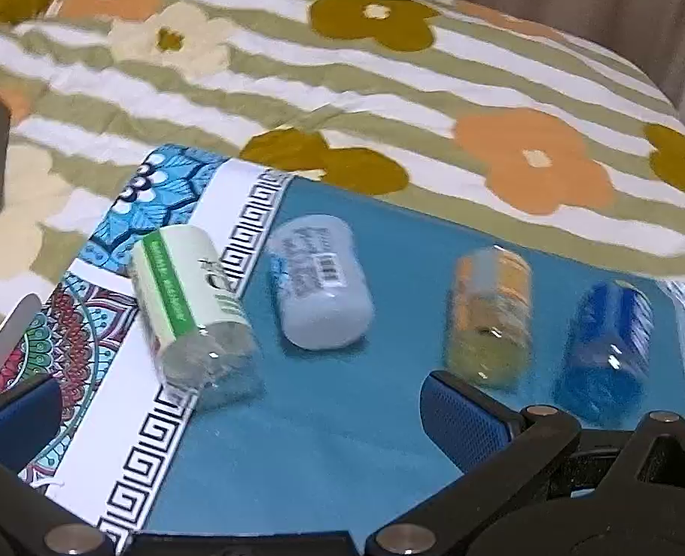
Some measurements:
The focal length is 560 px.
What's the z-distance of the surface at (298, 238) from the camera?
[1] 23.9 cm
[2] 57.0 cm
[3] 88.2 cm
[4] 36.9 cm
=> 4
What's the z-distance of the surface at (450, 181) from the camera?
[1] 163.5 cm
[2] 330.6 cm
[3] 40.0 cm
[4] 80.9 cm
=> 4
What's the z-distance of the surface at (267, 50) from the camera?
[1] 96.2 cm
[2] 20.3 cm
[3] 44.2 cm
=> 1
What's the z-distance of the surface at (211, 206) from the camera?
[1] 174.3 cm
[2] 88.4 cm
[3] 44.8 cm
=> 3
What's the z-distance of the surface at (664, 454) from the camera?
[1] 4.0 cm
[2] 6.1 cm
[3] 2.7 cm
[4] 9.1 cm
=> 4
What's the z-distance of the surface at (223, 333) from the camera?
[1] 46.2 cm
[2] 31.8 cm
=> 2
